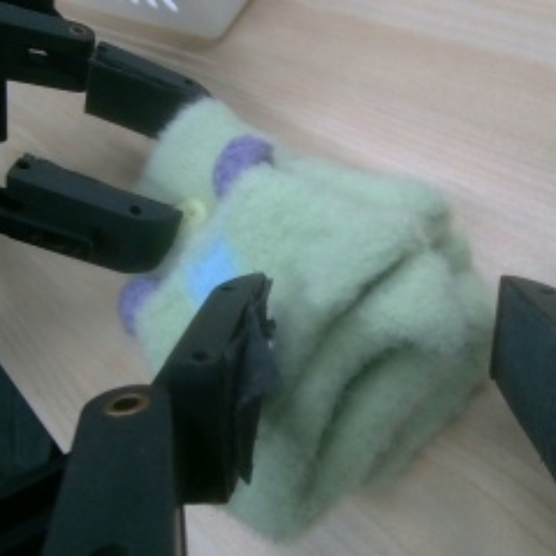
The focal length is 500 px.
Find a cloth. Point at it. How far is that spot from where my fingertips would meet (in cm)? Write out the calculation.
Where the fingertips would meet: pixel (374, 316), depth ≈ 11.2 cm
Cloth: pixel (378, 304), depth ≈ 8.5 cm
Forward = object depth - fingertip depth = 8.5 - 11.2 = -2.7 cm
Right of the fingertips ≈ -0.1 cm
Down from the fingertips ≈ -0.4 cm
Distance = √(forward² + right² + down²) = √((-2.7)² + (-0.1)² + (-0.4)²) = 2.7 cm
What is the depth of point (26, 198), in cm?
12.8
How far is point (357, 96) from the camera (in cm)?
17.9
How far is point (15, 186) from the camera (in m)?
0.13
